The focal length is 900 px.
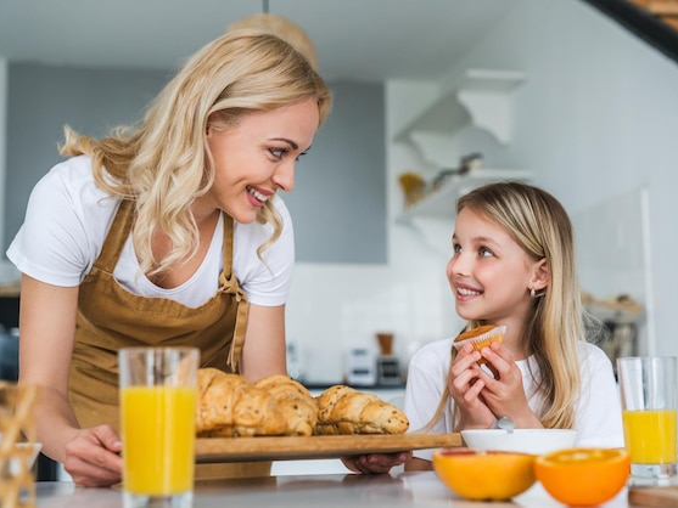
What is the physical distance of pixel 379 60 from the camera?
5199 mm

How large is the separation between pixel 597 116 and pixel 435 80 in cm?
213

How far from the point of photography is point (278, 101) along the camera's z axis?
155cm

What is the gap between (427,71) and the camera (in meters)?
5.39

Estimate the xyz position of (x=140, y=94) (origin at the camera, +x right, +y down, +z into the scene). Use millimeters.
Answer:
(-1160, -935, 5259)

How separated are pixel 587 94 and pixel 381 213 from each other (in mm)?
1926

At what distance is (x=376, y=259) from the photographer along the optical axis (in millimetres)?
5359

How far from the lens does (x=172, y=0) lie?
14.6ft

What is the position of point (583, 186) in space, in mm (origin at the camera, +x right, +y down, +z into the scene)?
(992, -274, 3646)

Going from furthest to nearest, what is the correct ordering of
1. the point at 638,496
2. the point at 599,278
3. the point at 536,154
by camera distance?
the point at 536,154
the point at 599,278
the point at 638,496

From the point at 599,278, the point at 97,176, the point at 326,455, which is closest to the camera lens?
the point at 326,455

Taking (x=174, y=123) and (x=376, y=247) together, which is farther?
(x=376, y=247)

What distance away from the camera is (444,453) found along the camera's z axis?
90cm

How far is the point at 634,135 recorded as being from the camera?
3.24 m

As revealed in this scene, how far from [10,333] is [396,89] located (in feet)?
9.09

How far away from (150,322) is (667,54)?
190 centimetres

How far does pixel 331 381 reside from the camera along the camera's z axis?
16.8 ft

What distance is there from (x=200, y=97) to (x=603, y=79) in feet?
7.76

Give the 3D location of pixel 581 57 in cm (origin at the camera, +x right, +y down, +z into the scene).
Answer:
(101, -82, 373)

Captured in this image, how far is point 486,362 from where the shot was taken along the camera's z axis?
155 cm

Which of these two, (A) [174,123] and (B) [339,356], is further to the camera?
(B) [339,356]

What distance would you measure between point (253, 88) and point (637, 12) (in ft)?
5.68
